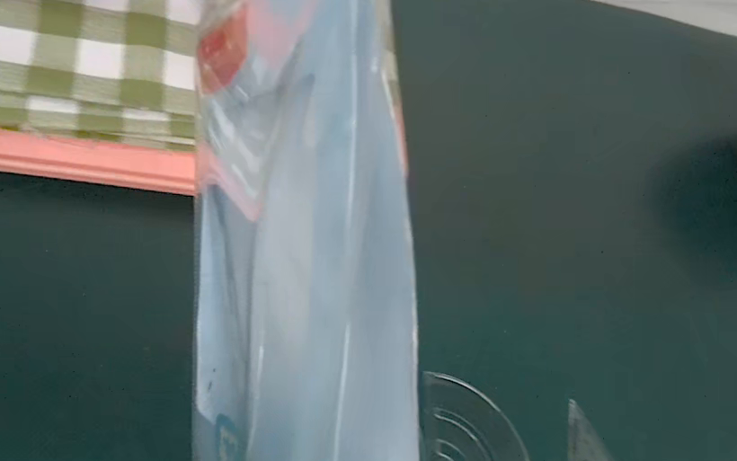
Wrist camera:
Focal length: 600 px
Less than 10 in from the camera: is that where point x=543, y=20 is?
No

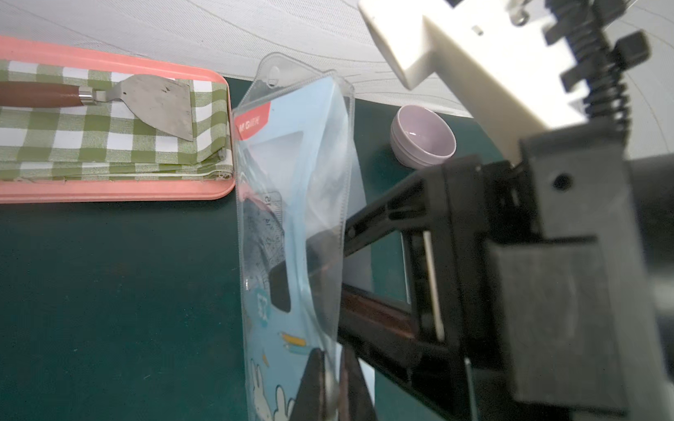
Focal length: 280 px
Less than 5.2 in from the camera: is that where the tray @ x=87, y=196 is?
No

